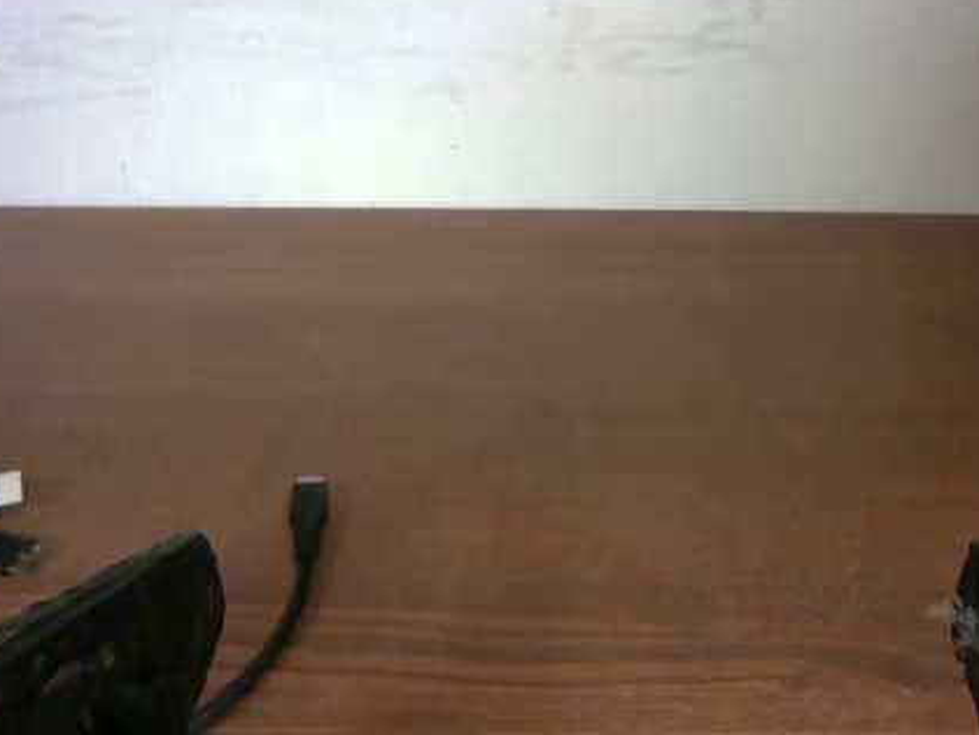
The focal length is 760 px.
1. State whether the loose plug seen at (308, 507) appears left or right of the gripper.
left
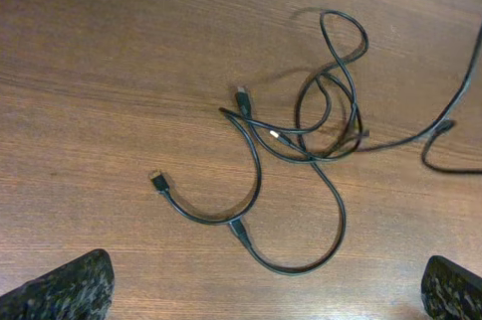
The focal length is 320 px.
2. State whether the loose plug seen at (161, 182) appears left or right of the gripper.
left
